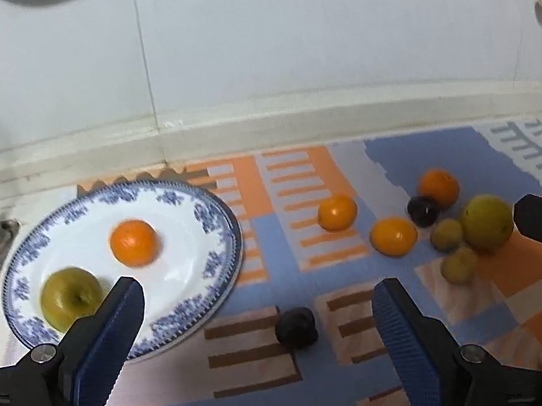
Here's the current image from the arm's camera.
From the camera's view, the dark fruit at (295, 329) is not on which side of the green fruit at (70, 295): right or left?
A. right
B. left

B

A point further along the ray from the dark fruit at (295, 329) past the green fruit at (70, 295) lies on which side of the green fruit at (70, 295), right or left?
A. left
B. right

A

